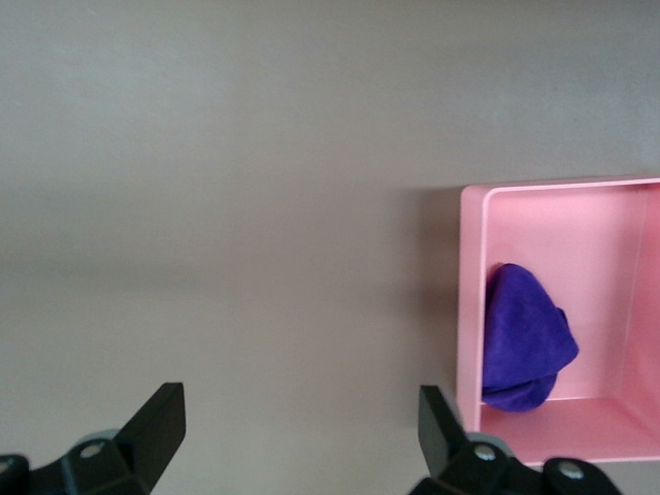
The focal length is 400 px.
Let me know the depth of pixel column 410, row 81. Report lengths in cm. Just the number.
44.0

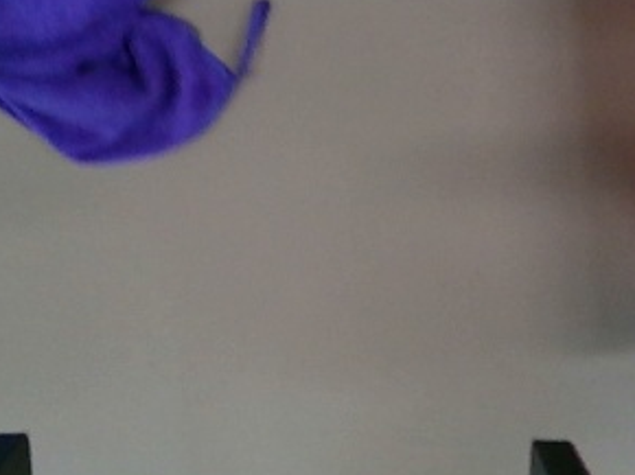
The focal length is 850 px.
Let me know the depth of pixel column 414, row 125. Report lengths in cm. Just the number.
49.1

